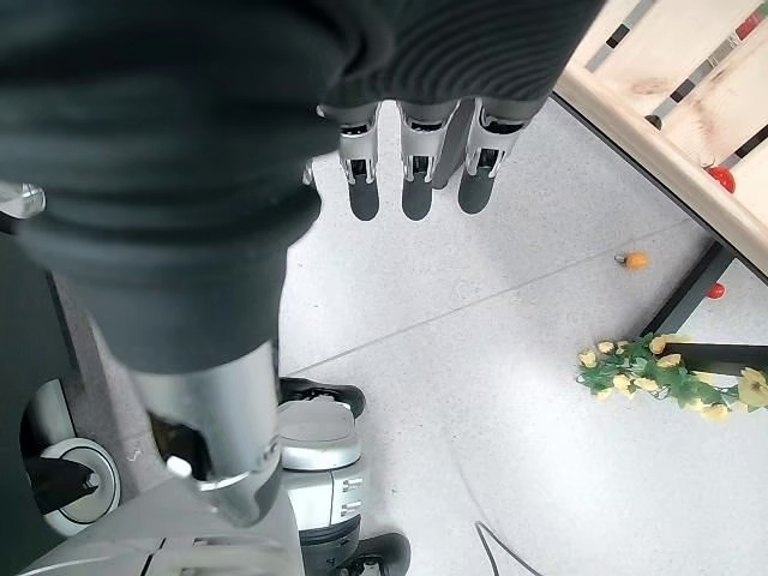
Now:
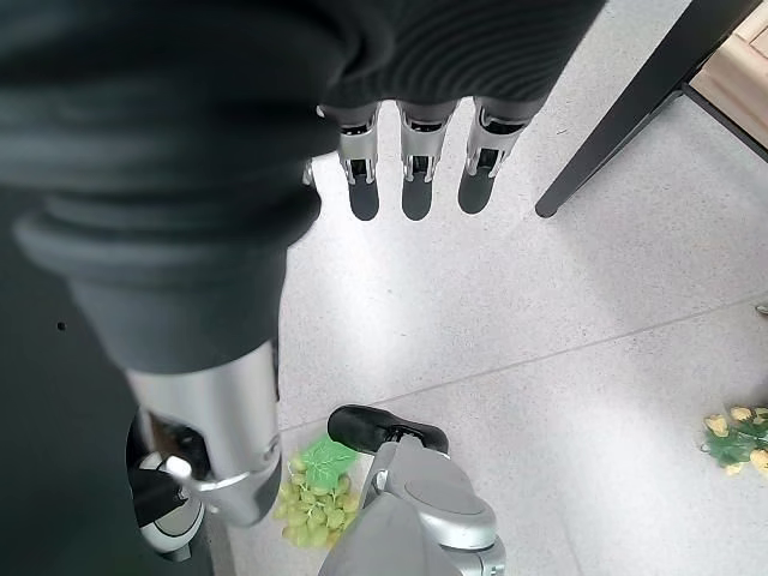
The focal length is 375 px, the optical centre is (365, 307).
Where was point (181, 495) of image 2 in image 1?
[90, 483]
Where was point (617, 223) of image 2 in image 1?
[499, 191]
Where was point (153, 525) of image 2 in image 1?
[58, 512]
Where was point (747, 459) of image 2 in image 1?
[612, 384]
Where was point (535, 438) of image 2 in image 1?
[441, 387]
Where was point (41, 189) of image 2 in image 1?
on the gripper
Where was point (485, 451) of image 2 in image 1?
[398, 405]
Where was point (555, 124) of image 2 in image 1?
hidden
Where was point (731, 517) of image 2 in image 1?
[606, 437]
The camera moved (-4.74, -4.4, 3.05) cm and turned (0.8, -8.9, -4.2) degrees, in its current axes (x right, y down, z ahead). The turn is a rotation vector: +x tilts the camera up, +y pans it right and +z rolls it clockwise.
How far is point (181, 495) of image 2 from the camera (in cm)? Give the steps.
Match in image 1: (90, 483)
Lens distortion: small
Without the rotation = (90, 483) rotated by (-0.8, 8.9, 4.2) degrees = (159, 456)
Disparity in y = 456 − 495 = -39 px
Pixels from centre = 456 − 307 = 149 px
Depth = (focal length × move down − pixels from centre × move ahead) ÷ disparity = (375 × (-4.4) − 149 × 3.05) ÷ (-39) = (-1650 − 454.45) ÷ (-39) = -2104.45 ÷ (-39) = 54.0 cm
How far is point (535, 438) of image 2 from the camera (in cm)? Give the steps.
Match in image 1: (441, 387)
Lens distortion: small
Without the rotation = (441, 387) rotated by (-0.8, 8.9, 4.2) degrees = (498, 404)
Disparity in x = 498 − 535 = -37 px
Pixels from centre = 498 − 365 = 133 px
Depth = (focal length × move right − pixels from centre × move ahead) ÷ disparity = (375 × (-4.74) − 133 × 3.05) ÷ (-37) = (-1777.5 − 405.65) ÷ (-37) = -2183.15 ÷ (-37) = 59.0 cm
